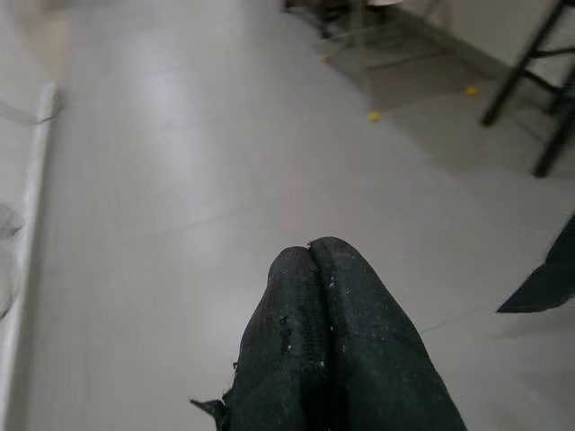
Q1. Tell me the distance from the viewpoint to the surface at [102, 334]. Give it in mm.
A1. about 867 mm

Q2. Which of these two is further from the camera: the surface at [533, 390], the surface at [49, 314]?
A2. the surface at [49, 314]

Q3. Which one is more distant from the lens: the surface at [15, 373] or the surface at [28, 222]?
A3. the surface at [28, 222]

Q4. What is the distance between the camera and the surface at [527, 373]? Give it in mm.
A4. about 784 mm

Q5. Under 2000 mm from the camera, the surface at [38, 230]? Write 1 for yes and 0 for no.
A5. 1

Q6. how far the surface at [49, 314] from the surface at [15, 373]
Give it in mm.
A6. about 141 mm

